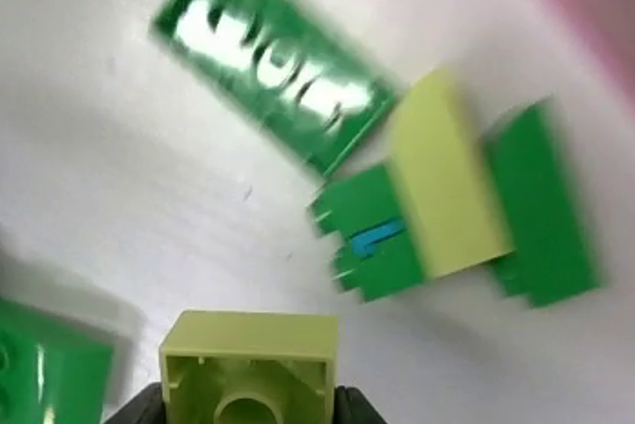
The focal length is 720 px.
> how far till the fingertips are even with the green lego near (238, 31)
[m]
About 0.101 m
> What's the lateral misalignment of the green lego near (238, 31) relative to the jaws? [m]
0.006 m to the left
